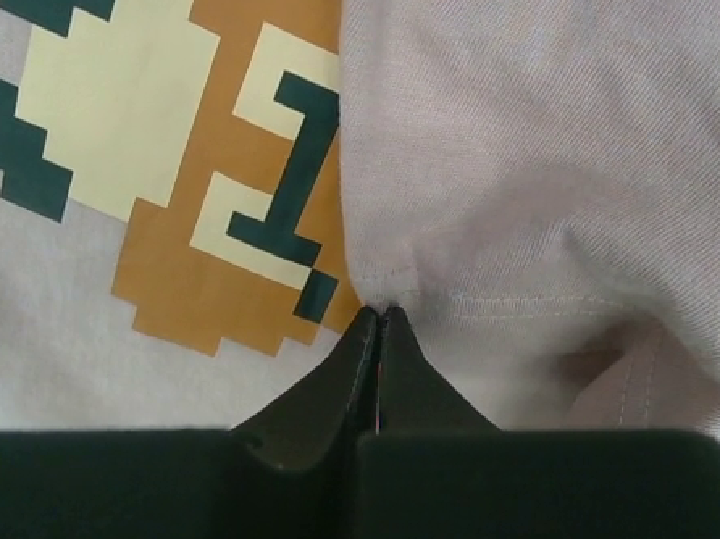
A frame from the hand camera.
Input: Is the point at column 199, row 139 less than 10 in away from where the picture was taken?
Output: Yes
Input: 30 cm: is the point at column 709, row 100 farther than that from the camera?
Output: No
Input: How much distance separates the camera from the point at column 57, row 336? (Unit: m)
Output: 0.164 m
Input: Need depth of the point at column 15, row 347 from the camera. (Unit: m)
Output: 0.166 m
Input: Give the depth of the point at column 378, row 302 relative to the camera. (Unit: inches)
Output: 5.8 in
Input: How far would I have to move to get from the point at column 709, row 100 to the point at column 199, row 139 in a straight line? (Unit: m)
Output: 0.102 m
